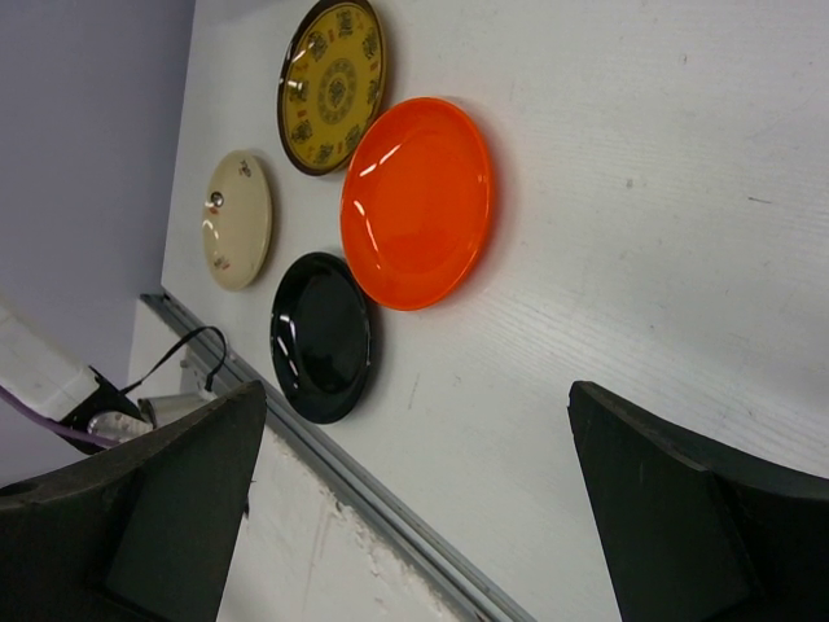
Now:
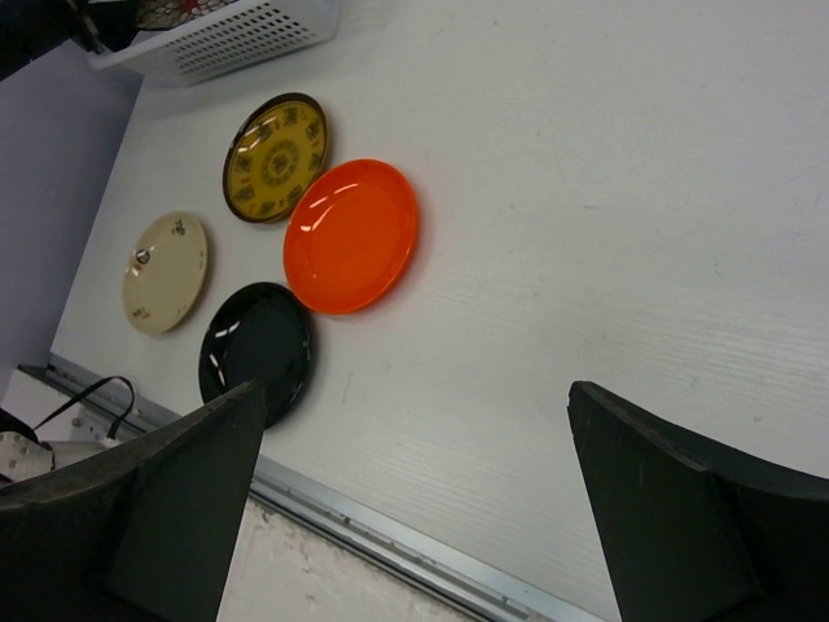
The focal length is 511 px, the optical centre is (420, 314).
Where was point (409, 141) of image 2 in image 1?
[489, 65]
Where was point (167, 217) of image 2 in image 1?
[233, 155]
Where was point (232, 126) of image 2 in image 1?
[286, 36]
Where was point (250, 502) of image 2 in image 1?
[323, 486]
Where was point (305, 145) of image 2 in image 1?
[362, 67]
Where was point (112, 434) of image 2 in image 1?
[208, 386]
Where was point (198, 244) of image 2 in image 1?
[262, 192]
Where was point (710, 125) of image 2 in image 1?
out of view
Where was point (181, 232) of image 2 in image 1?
[248, 173]
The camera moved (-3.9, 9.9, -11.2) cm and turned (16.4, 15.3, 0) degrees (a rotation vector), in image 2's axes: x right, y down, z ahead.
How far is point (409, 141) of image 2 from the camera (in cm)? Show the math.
In image 1: (489, 65)
Lens distortion: small
Without the rotation = (489, 65) rotated by (-16.4, -15.3, 0) degrees = (351, 228)
Parallax in y = 228 - 141 = 87 px
Pixels from centre = 228 - 314 = -86 px
Depth = (focal length × move down - pixels from centre × move ahead) / parallax = (511 × 9.9 - (-86) × (-11.2)) / 87 = (5058.9 - 963.2) / 87 = 4095.7 / 87 = 47.1 cm
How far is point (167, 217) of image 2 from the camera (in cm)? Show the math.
In image 1: (233, 155)
Lens distortion: small
Without the rotation = (233, 155) rotated by (-16.4, -15.3, 0) degrees = (71, 295)
Parallax in x = 71 - 167 = -96 px
Pixels from centre = 71 - 420 = -349 px
Depth = (focal length × move right - pixels from centre × move ahead) / parallax = (511 × (-3.9) - (-349) × (-11.2)) / (-96) = (-1992.9 - 3908.8) / (-96) = -5901.7 / (-96) = 61.5 cm
